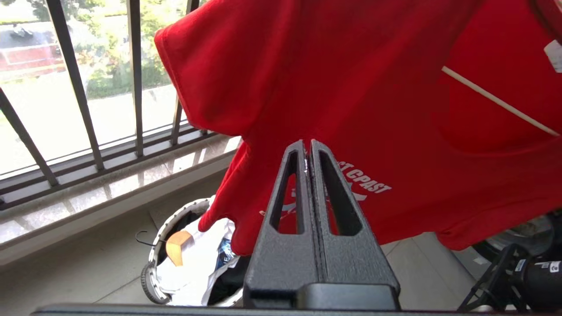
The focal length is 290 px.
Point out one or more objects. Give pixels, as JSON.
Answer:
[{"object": "laundry basket", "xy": [151, 263]}]

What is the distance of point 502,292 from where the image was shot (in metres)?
0.575

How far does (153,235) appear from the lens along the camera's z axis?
3.753 ft

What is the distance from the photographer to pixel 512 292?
58.3cm

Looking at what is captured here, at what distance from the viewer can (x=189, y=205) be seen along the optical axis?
0.972 m
